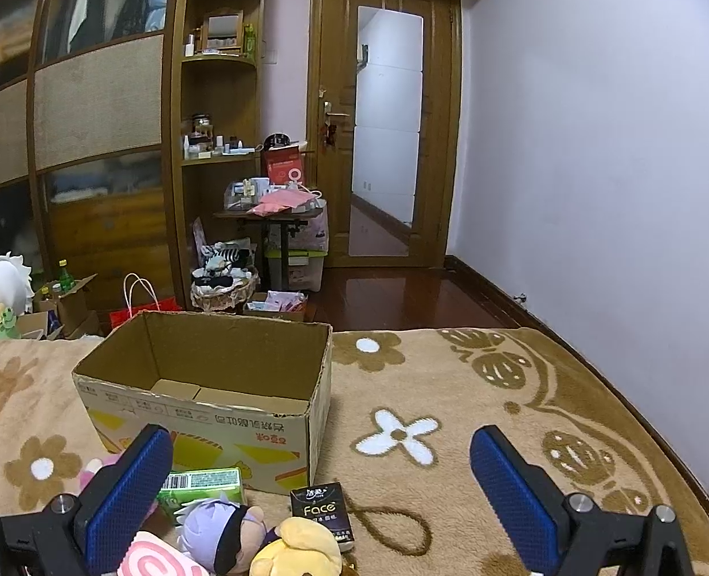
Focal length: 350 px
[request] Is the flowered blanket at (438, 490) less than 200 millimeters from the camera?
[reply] no
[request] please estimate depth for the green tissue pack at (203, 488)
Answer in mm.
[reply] 229
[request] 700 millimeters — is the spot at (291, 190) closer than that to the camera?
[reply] no
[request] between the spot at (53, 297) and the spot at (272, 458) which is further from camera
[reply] spot at (53, 297)
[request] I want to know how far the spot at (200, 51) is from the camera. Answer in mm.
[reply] 1089
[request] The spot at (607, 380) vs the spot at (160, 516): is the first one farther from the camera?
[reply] yes
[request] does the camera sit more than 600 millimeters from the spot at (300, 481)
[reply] no
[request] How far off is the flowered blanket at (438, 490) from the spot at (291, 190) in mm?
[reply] 1161
